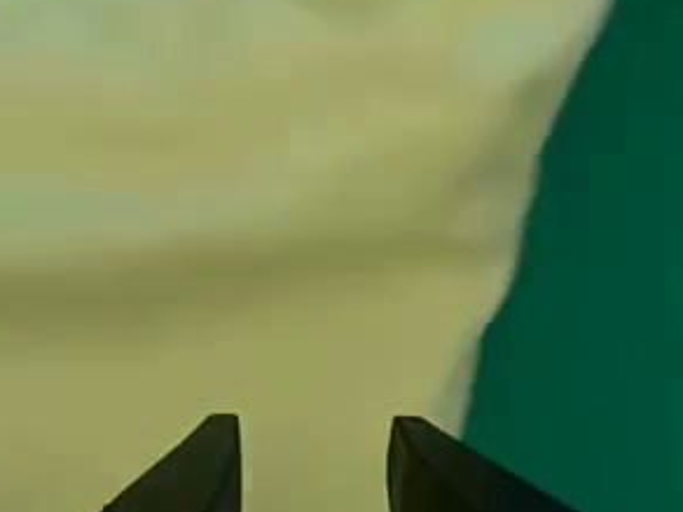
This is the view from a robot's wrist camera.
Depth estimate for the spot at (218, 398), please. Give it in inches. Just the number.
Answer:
6.2
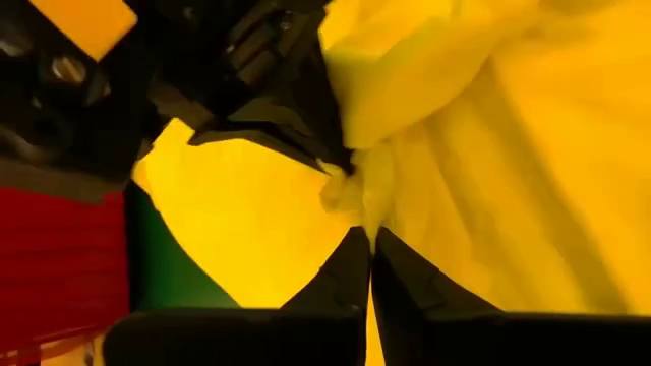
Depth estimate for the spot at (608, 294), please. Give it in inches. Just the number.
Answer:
5.1
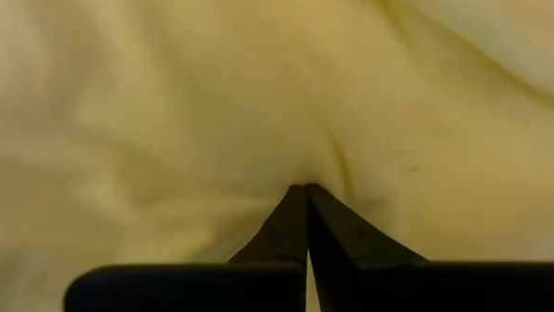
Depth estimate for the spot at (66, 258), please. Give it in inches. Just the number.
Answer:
4.1
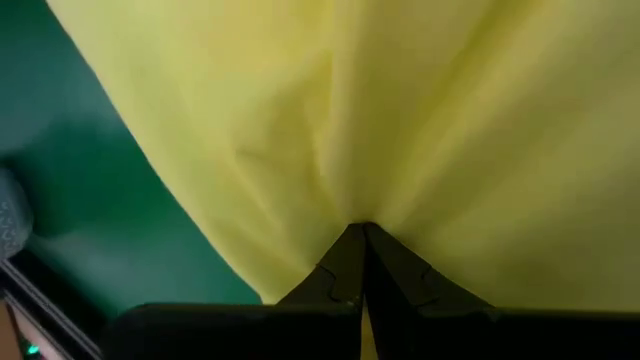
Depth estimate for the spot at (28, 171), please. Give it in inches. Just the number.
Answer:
9.7
